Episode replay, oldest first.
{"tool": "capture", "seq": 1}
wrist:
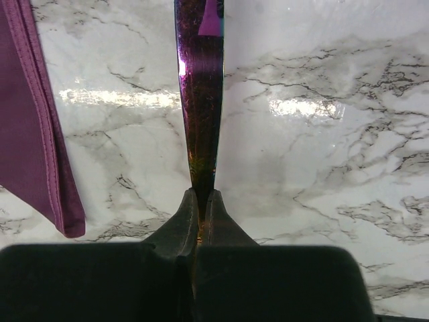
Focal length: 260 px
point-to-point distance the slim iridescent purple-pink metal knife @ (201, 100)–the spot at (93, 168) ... 4 inches
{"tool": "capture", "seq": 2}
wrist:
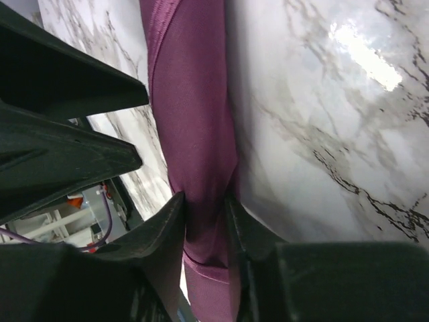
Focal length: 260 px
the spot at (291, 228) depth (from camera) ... 5 inches
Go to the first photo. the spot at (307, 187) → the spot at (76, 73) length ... 6 inches
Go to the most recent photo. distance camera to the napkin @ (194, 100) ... 4 inches
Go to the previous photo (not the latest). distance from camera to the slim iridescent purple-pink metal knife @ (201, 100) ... 4 inches
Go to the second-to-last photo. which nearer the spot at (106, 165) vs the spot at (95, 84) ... The spot at (95, 84)
